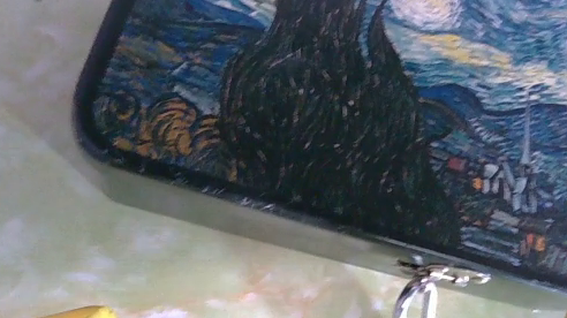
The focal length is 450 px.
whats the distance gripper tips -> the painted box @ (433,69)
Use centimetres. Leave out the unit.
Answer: 8.9
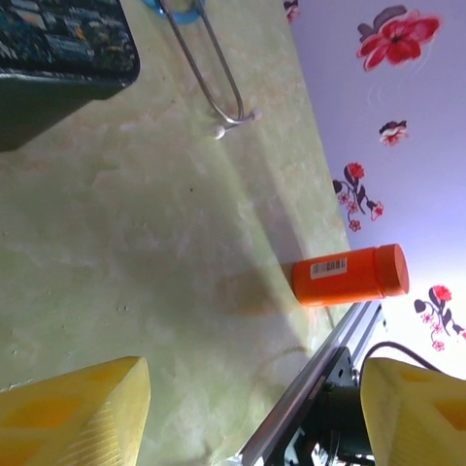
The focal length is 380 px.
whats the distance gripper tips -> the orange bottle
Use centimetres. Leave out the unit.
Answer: 28.8
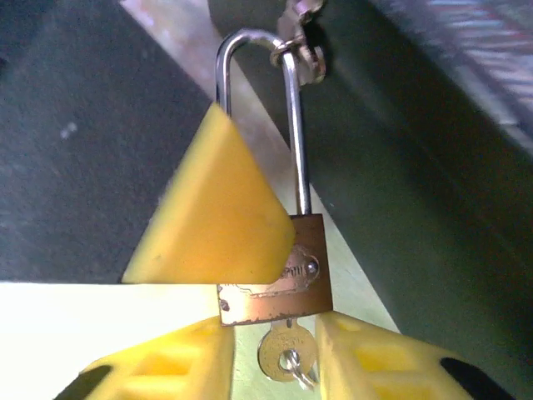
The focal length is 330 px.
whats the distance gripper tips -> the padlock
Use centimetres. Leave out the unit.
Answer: 1.8
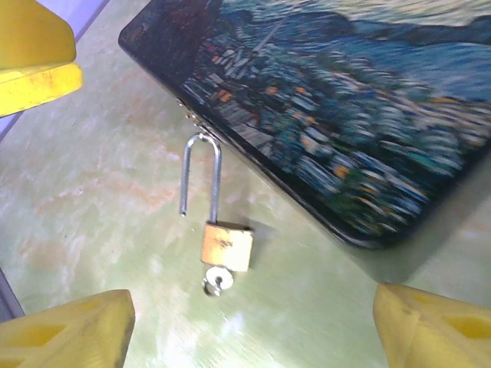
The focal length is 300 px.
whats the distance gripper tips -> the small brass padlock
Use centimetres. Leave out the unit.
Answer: 9.0
